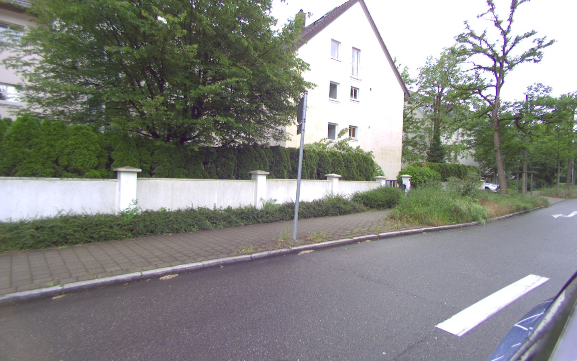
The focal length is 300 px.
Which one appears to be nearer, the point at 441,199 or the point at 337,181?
the point at 441,199

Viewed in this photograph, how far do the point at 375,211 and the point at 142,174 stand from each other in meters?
8.65

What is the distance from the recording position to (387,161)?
76.2 ft

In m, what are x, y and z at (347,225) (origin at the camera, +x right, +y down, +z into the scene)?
(1.74, 1.29, 8.29)

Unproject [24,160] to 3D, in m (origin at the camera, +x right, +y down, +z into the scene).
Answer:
(-5.28, -0.32, 6.04)

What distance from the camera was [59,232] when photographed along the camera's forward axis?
555cm

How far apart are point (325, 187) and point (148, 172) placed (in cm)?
656

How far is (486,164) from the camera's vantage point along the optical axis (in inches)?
1394

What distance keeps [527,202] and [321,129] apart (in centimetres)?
1123

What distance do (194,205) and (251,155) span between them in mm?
2550

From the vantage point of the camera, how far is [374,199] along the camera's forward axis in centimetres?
1282

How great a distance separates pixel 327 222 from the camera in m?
8.88

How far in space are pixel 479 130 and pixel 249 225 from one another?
17.0 meters

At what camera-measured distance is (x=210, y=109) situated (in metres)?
10.0

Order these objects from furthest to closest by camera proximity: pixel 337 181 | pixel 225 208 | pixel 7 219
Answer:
pixel 337 181
pixel 225 208
pixel 7 219

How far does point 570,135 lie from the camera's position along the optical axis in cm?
3034

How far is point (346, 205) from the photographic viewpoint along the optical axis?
11.2 meters

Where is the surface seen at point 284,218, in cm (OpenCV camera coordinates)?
(-1, 125, 931)

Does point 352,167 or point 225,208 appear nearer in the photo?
point 225,208

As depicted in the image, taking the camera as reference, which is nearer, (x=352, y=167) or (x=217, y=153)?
(x=217, y=153)

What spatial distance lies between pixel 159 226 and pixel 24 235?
7.62 ft

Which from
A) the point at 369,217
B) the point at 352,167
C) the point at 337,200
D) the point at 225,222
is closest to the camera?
the point at 225,222

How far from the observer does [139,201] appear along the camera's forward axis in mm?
7339
